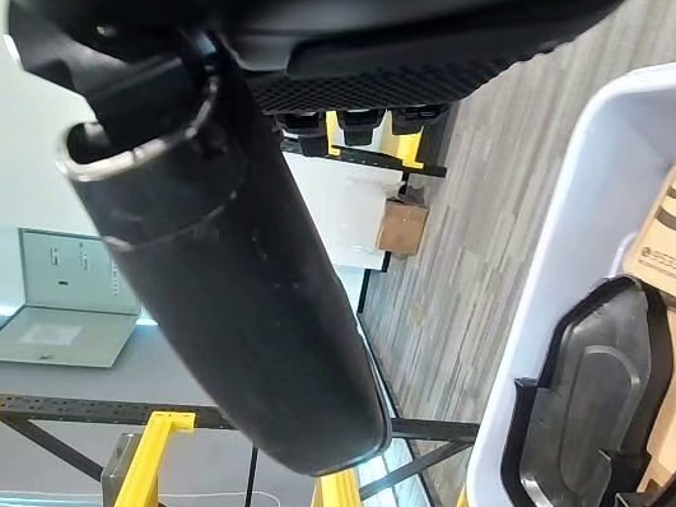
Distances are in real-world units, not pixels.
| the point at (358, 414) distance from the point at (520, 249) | 123.2 cm |
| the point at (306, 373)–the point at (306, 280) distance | 1.8 cm |
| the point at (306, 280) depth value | 6.8 cm |
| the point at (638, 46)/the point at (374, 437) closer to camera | the point at (374, 437) |
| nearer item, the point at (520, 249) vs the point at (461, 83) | the point at (461, 83) |
